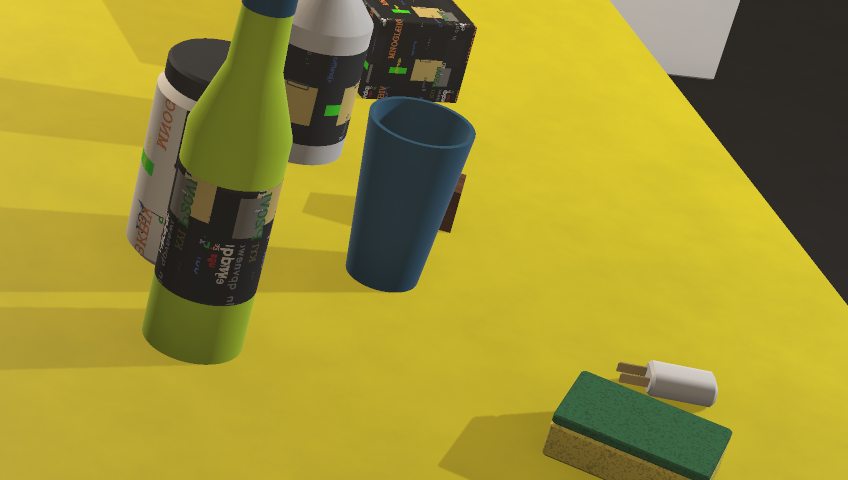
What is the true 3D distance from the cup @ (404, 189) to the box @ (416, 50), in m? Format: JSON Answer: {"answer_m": 0.31}
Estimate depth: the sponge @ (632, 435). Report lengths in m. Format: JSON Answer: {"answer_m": 1.28}
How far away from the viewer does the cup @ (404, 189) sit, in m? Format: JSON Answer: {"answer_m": 1.38}
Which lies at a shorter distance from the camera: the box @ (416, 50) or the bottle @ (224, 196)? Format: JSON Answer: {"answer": "bottle"}
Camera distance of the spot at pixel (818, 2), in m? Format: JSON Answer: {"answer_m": 4.13}
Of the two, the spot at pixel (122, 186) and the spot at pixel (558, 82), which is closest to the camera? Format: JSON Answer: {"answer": "spot at pixel (122, 186)"}
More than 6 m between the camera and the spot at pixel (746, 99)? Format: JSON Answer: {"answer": false}
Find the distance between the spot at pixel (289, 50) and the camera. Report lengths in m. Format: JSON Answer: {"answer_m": 1.51}
